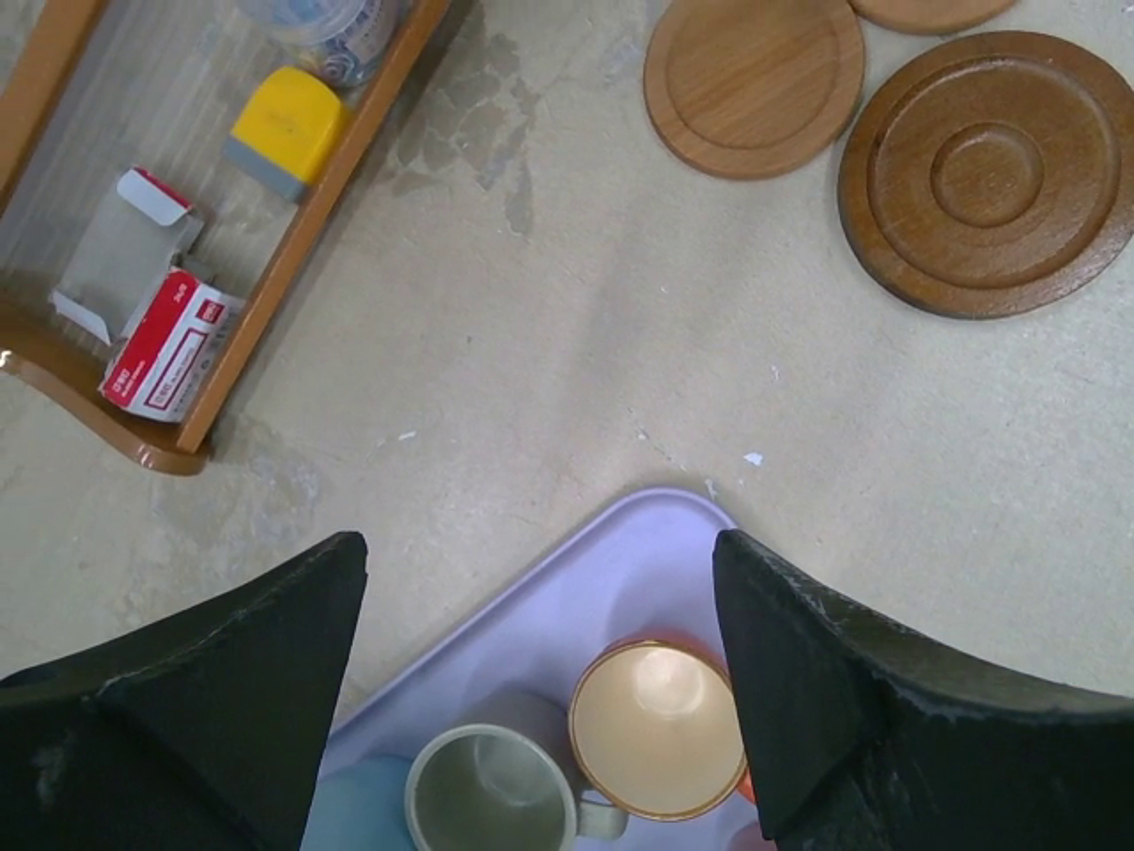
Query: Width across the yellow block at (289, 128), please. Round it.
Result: about 4 cm
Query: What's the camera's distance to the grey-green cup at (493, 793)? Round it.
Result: about 30 cm
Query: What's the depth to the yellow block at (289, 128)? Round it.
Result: about 31 cm
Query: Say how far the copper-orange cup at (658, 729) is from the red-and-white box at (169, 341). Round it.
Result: about 27 cm
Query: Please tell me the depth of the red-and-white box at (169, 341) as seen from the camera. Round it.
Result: about 30 cm
